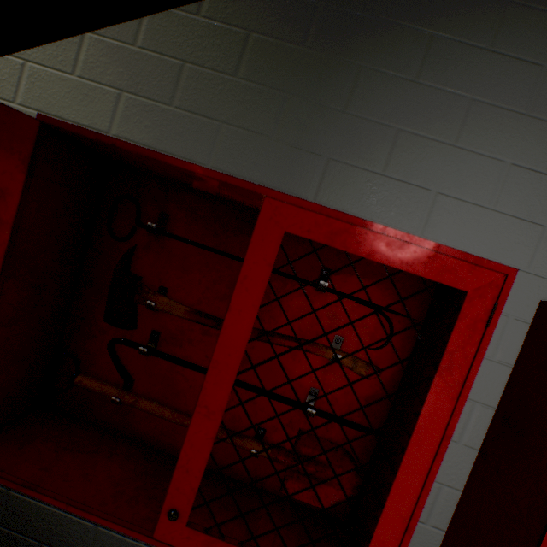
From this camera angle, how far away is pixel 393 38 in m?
0.95

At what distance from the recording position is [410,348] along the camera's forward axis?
3.24 ft

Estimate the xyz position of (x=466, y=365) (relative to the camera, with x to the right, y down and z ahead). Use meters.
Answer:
(0.49, 0.23, 0.69)

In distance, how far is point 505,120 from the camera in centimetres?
94

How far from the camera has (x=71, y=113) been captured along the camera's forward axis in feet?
3.43

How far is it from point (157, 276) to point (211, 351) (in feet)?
1.15

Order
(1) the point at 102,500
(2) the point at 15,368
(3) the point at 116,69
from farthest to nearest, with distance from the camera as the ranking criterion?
(3) the point at 116,69 → (2) the point at 15,368 → (1) the point at 102,500

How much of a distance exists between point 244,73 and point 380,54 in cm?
48

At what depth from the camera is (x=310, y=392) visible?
1.01 meters

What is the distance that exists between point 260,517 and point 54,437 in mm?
778

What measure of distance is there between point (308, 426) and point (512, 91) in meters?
1.38

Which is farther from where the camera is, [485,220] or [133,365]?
[133,365]

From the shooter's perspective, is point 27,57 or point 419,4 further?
point 27,57

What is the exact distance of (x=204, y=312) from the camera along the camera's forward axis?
1003 millimetres

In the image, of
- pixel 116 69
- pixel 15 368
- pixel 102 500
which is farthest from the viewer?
pixel 116 69

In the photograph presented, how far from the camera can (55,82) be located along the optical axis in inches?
41.1

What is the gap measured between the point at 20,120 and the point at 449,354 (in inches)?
48.9

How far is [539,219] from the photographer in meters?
0.95

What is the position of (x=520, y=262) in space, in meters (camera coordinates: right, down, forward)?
(0.86, -0.04, 0.96)

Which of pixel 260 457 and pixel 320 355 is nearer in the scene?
pixel 320 355

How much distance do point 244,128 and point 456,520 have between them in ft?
5.30

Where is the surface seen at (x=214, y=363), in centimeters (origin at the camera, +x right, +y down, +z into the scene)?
(-16, 24, 74)

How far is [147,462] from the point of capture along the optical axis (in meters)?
1.00
